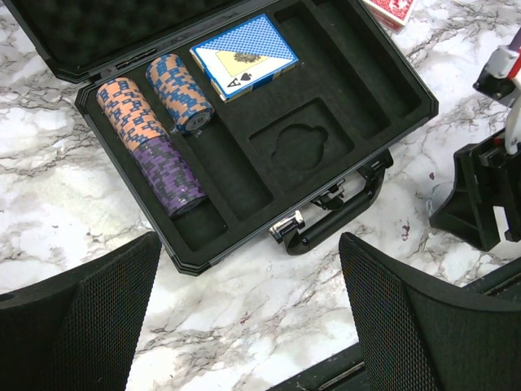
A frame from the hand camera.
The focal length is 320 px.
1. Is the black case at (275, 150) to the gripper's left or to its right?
Right
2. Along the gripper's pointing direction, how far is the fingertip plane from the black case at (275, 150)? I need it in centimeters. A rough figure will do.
~17 cm
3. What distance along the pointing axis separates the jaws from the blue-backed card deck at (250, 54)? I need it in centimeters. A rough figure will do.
~24 cm
